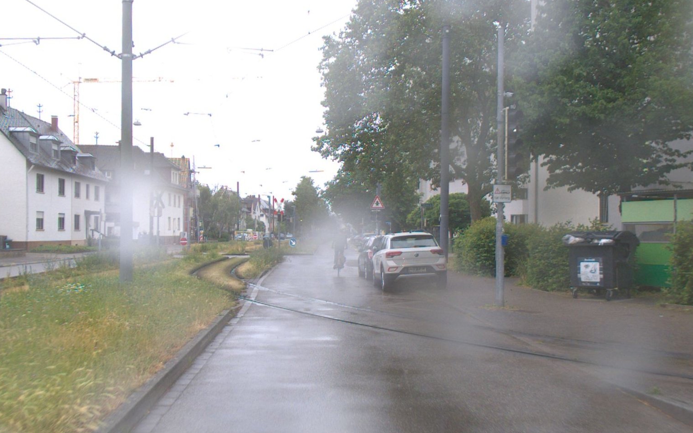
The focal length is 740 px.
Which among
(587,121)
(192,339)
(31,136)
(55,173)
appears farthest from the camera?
(55,173)

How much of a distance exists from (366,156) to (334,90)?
412cm

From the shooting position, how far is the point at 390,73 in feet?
138

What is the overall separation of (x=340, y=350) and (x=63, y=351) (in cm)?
370

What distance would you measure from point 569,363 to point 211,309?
6.15m

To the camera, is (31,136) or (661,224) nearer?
(661,224)

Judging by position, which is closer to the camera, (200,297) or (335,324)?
(335,324)

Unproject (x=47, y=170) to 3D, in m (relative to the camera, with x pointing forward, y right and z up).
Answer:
(57.59, -23.70, 3.42)

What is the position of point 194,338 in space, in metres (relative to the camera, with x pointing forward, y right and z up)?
(9.50, -1.99, -1.51)

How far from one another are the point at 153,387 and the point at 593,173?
56.9 feet

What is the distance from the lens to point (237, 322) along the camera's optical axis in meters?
12.4

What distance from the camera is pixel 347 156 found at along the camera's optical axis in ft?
146

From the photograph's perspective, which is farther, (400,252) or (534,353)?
(400,252)

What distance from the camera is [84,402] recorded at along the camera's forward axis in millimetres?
5514

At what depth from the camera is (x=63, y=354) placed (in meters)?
6.26

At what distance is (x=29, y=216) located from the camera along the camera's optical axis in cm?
5366

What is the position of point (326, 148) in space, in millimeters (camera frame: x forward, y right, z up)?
(45756, -1279, 4037)

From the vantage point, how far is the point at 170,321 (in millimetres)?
9573

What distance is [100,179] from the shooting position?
7082cm

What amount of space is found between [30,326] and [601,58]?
16.4m

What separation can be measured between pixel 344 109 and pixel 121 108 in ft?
93.3

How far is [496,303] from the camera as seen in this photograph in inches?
593

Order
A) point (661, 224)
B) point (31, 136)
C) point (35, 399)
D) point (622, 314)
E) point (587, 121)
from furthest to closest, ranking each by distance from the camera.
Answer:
point (31, 136) > point (587, 121) > point (661, 224) > point (622, 314) > point (35, 399)
